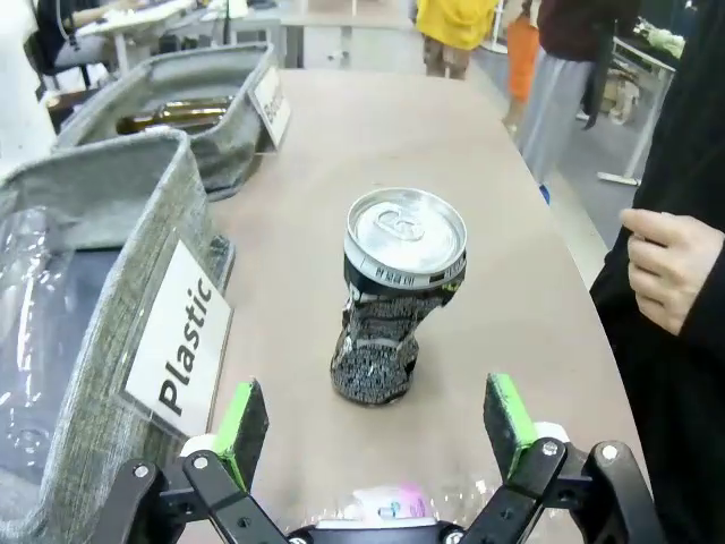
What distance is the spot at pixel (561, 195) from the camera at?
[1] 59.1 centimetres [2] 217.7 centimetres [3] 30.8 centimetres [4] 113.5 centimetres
2
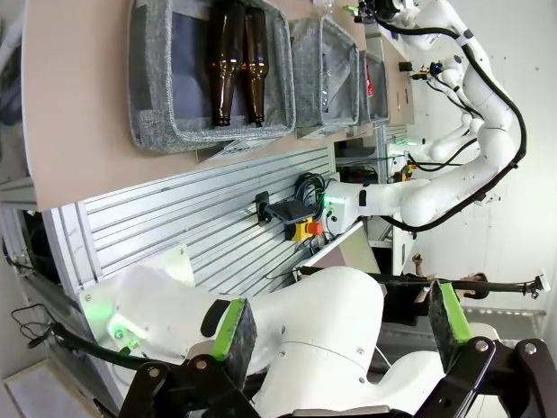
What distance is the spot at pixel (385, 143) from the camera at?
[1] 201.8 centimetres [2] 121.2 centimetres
1
